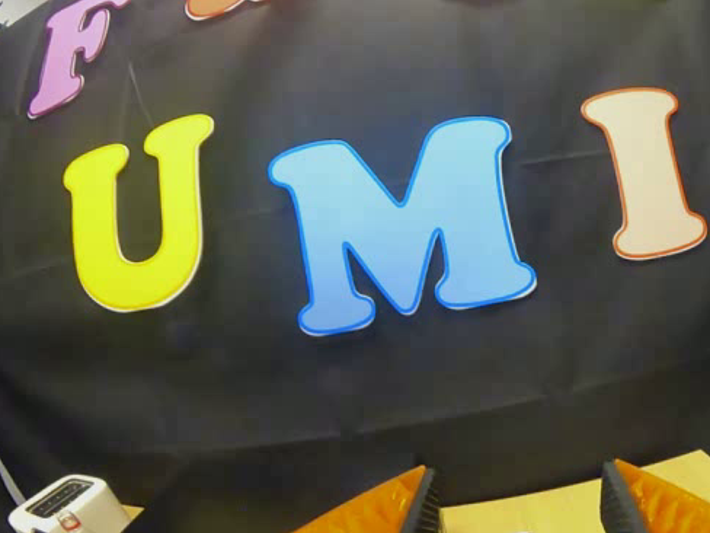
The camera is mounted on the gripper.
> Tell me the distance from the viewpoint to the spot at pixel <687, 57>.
59.3 centimeters or so.
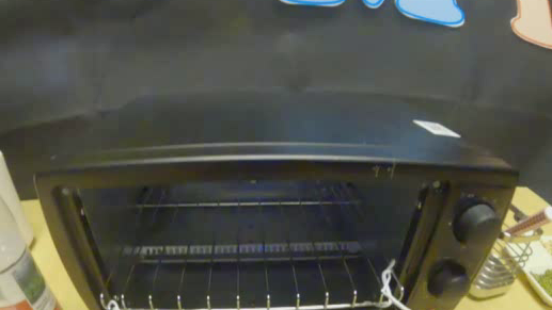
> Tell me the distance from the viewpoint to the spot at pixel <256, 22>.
51.0 centimeters or so.
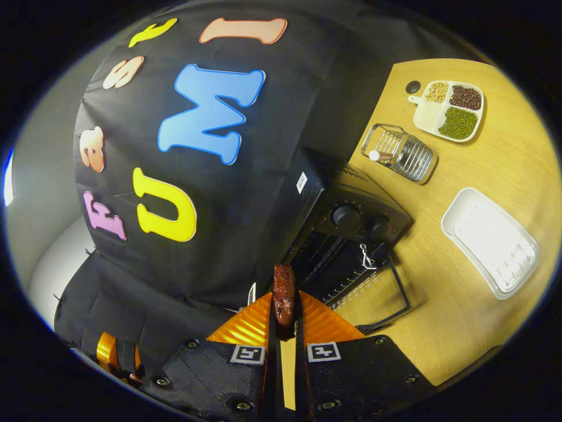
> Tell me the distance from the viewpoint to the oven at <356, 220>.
23.6 centimeters or so.
